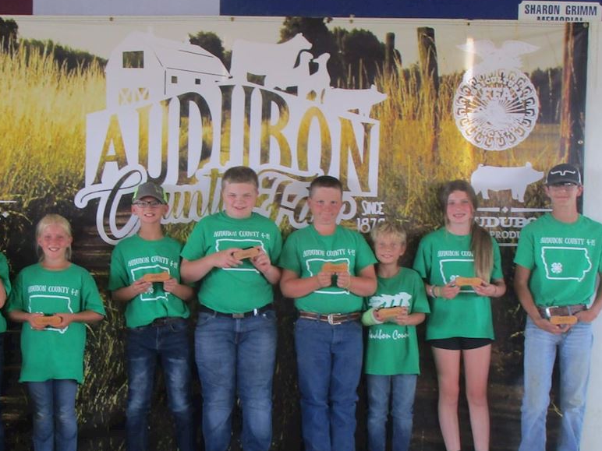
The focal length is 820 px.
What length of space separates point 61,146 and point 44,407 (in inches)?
63.7

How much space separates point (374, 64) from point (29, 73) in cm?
214

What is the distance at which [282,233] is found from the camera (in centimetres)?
513

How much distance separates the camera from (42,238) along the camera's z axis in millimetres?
4467

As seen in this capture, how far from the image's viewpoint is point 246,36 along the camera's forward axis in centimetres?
518

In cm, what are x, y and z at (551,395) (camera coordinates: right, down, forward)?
(154, 106, 527)

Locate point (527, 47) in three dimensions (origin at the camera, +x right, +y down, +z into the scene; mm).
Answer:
(1379, -1090, 5397)

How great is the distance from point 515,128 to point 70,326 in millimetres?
2984

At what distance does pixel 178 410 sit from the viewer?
15.1 ft

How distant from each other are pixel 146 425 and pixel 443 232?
6.88 feet

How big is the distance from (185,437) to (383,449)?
1.17m

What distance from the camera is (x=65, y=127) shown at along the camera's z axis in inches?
196

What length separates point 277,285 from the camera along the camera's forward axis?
5.07 m

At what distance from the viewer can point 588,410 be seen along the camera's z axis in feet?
17.3

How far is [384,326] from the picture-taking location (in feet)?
15.7

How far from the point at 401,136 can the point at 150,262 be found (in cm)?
178

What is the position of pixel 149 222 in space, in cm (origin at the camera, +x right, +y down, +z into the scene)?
(-87, -2, 465)

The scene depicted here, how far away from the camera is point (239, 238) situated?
4668mm
